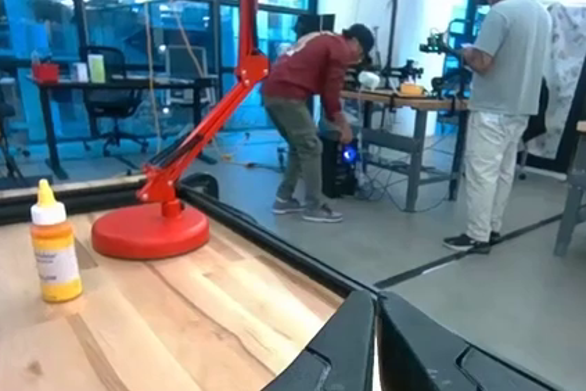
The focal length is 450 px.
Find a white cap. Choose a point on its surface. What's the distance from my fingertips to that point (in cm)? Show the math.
Where the fingertips would meet: pixel (383, 319), depth ≈ 10.9 cm
White cap: pixel (49, 214), depth ≈ 42.1 cm
Ahead = object depth − fingertip depth = 42.1 − 10.9 = 31.2 cm
Right of the fingertips ≈ -28.4 cm
Down from the fingertips ≈ -4.5 cm
Total distance = √(ahead² + right² + down²) = √(31.2² + (-28.4)² + (-4.5)²) = 42.4 cm
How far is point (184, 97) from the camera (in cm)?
380.9
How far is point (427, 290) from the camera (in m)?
2.058
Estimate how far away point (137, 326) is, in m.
0.418
